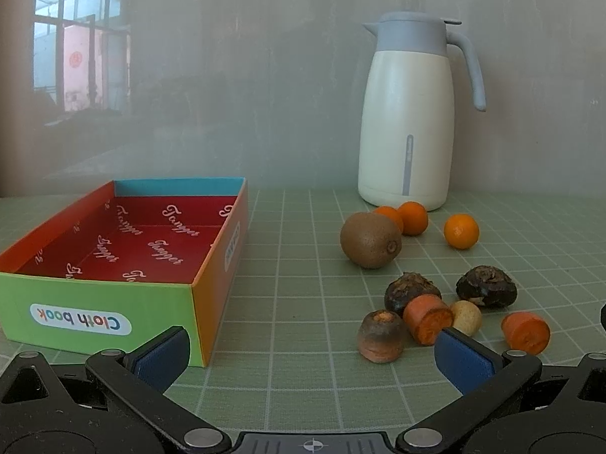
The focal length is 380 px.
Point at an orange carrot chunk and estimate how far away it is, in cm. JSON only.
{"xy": [426, 315], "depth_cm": 23.0}
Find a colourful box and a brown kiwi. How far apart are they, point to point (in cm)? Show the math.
Colourful box: pixel (142, 256), depth ≈ 34.7 cm
Brown kiwi: pixel (370, 238), depth ≈ 32.3 cm
Gap across the image ≈ 22.0 cm
Depth gap = 34.7 - 32.3 = 2.4 cm
Total distance = sqrt(gap across the image^2 + depth gap^2) = sqrt(22.0^2 + 2.4^2) = 22.1 cm
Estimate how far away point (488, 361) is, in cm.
9.5
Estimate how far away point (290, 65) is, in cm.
53.6
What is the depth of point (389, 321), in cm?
22.2
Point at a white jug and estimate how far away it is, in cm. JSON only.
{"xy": [409, 114], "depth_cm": 44.4}
